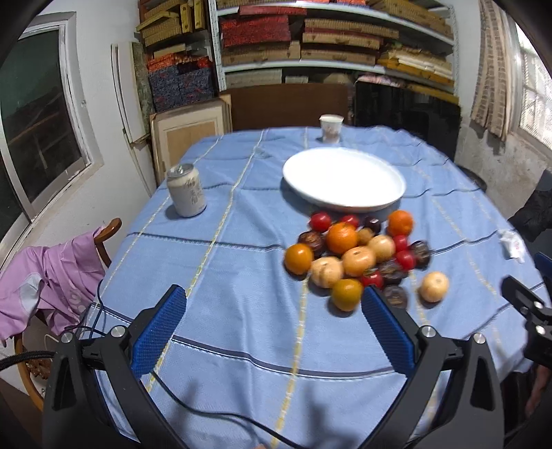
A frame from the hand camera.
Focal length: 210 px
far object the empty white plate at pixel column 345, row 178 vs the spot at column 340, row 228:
empty white plate at pixel column 345, row 178
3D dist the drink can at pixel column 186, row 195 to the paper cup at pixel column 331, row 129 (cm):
47.6
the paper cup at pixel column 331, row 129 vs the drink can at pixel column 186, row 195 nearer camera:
drink can
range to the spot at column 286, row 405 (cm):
15.0
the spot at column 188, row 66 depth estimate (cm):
125.1
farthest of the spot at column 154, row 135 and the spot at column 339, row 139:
spot at column 154, row 135
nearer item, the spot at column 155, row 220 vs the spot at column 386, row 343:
spot at column 386, row 343
